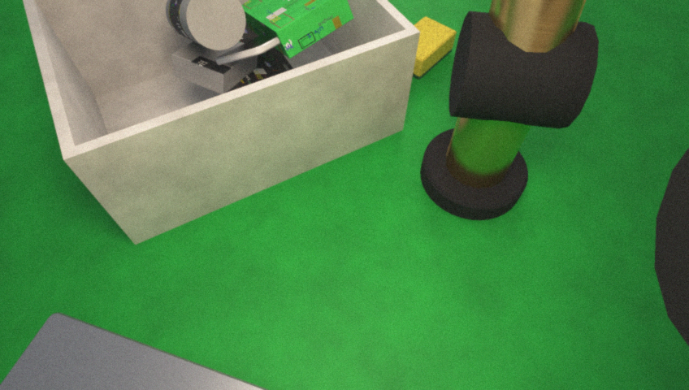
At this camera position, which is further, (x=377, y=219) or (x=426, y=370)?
(x=377, y=219)

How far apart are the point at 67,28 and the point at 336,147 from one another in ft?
1.307

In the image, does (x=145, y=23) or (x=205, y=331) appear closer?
(x=205, y=331)

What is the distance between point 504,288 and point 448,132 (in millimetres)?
222

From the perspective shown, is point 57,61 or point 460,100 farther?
point 57,61

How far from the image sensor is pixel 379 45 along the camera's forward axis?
49.9cm

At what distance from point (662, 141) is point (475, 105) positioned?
409mm

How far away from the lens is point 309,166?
0.605 m

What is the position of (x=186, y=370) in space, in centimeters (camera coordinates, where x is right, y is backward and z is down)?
(-16.4, -45.0, 18.1)

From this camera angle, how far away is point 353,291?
20.16 inches

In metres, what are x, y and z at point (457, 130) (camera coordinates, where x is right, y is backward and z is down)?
(0.135, -0.520, -0.077)

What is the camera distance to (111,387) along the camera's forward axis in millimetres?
440

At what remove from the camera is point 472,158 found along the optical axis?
515 mm

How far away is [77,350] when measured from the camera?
46.0 centimetres

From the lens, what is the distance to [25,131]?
646 mm

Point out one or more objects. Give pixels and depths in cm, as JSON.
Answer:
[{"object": "bottle", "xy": [208, 21], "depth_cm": 44.2}, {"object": "box", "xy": [207, 69], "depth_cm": 51.6}]

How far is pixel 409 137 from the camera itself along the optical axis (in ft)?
2.119

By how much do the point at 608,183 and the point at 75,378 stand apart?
690mm
